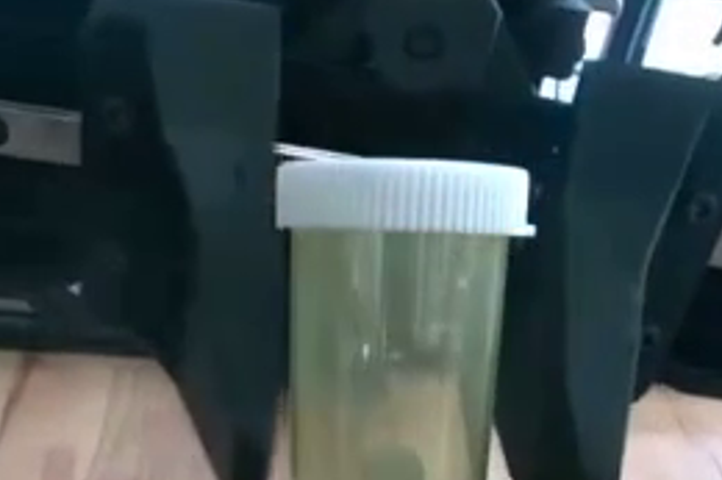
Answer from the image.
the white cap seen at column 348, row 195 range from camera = 8.9 cm
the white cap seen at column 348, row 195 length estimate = 2.6 cm
